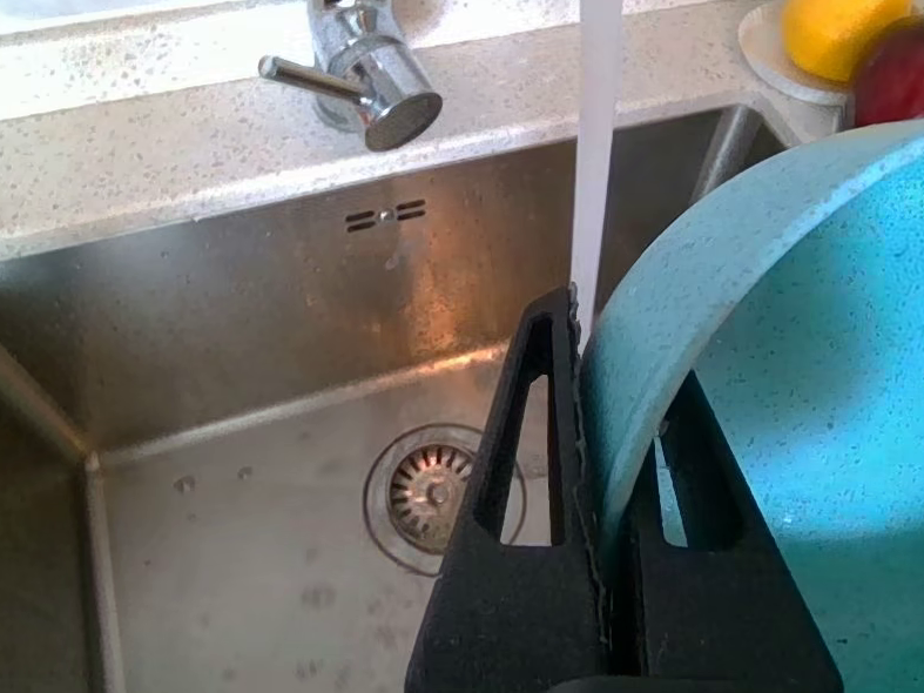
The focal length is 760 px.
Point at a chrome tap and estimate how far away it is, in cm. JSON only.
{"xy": [365, 80], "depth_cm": 36.9}
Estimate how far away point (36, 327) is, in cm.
43.0
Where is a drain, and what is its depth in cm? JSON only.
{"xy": [423, 465], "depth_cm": 55.7}
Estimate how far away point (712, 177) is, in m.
0.55
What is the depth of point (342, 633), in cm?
49.0
